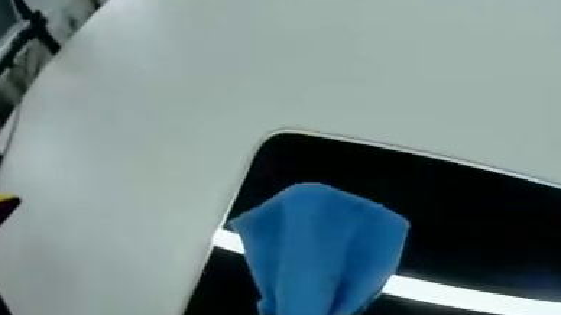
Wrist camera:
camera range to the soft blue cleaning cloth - 10.8 cm.
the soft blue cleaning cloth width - 5.7 cm.
